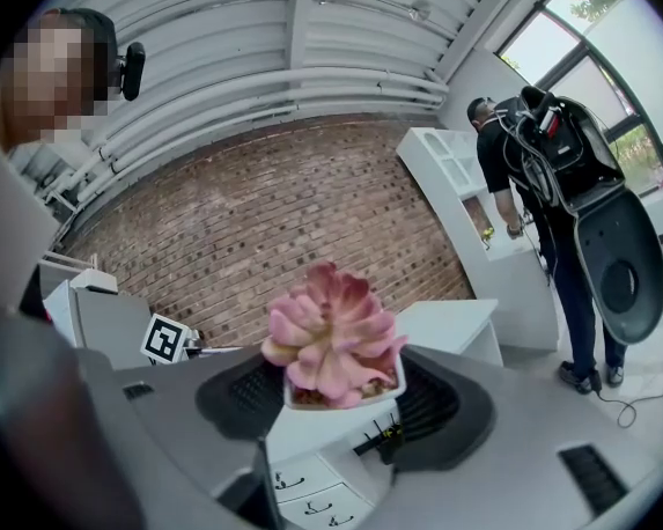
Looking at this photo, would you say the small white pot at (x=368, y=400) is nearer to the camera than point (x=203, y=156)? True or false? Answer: true
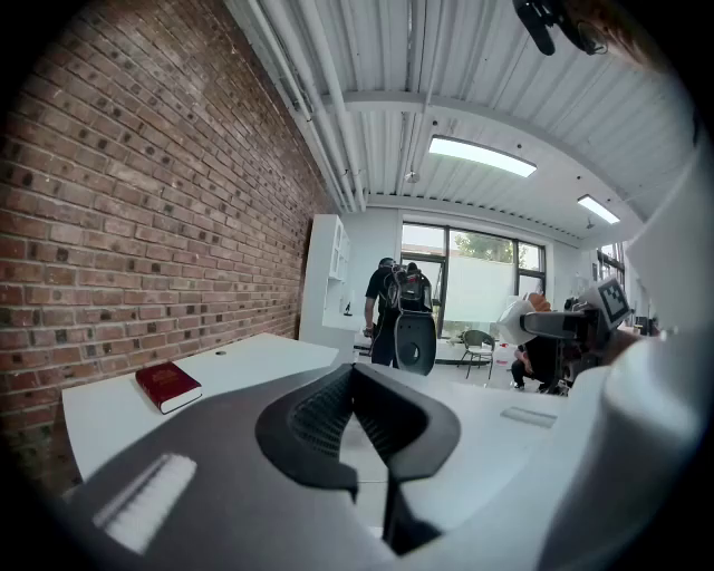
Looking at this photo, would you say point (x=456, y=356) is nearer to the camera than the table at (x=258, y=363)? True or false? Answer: false
